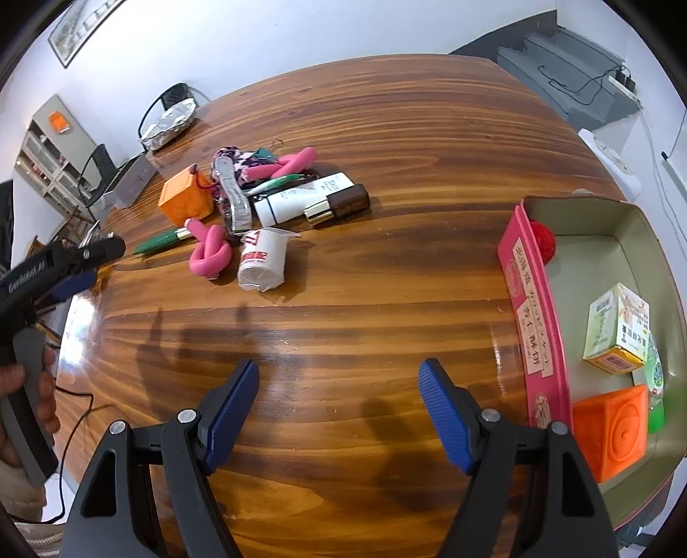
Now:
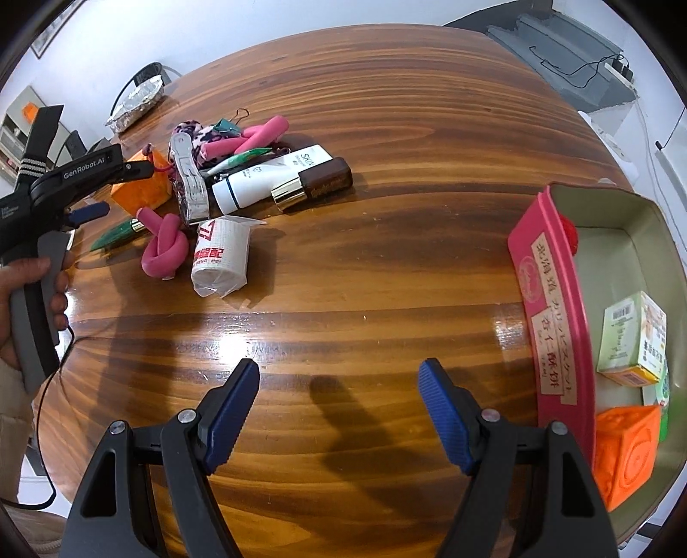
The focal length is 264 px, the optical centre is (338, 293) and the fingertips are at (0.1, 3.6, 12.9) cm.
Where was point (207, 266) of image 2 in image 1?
[254, 265]
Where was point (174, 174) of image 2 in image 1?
[217, 192]
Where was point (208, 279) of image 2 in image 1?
[252, 276]
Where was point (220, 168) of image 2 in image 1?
[260, 189]
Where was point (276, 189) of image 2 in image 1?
[308, 208]
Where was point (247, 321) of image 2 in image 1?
[282, 312]
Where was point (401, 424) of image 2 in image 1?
[408, 396]
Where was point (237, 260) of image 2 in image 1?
[277, 262]
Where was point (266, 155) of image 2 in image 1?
[298, 180]
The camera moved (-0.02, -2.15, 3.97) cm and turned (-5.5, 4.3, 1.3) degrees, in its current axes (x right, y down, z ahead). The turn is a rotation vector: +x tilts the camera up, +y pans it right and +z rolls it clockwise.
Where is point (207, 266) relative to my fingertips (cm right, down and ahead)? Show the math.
Same point in image 1: (254, 265)
Lens distortion: small
Corrected for the turn = (254, 265) rotated by (5.5, -4.3, -1.3) degrees = (229, 240)
Parallax in y = 240 - 266 = -26 px
Pixels from centre = 240 - 293 = -53 px
Depth = (focal length × move down - pixels from centre × move ahead) / parallax = (264 × (-2.15) - (-53) × 3.97) / (-26) = (-567.6 - (-210.41)) / (-26) = -357.19 / (-26) = 13.7 cm
Right of the camera ≈ -7.4 cm
Down from the camera ≈ -1.5 cm
Offset = (right, down, depth) - fingertips = (-7.4, -1.5, 13.7) - (0.1, 3.6, 12.9) = (-7.5, -5.1, 0.8) cm
Would closing now pinch that exact spot? no
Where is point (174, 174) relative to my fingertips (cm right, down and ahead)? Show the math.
Same point in image 1: (217, 192)
Lens distortion: too large to triangulate
Estimated depth ≈ 21.6 cm
Right of the camera ≈ -17.1 cm
Down from the camera ≈ -12.4 cm
Offset = (right, down, depth) - fingertips = (-17.1, -12.4, 21.6) - (0.1, 3.6, 12.9) = (-17.2, -16.0, 8.7) cm
Would closing now pinch that exact spot? no
